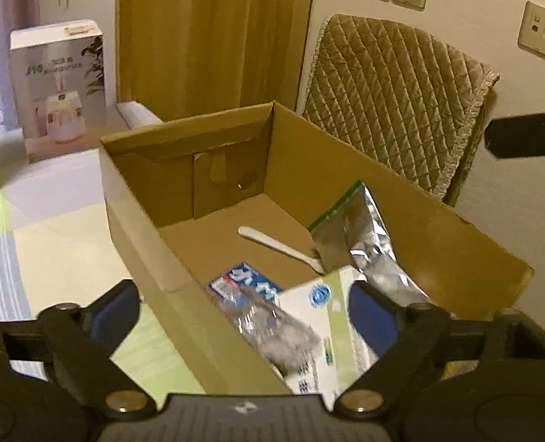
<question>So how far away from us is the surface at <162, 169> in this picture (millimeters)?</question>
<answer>Looks like 399 millimeters.</answer>
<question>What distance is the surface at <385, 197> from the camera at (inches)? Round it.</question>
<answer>That's 14 inches.</answer>
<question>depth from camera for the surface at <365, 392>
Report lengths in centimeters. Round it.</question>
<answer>7 centimeters, roughly.</answer>
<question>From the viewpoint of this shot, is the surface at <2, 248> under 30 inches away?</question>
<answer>yes</answer>
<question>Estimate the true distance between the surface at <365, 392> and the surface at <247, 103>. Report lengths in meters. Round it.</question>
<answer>The distance is about 0.92 meters.</answer>
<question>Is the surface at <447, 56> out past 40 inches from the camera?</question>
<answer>no</answer>
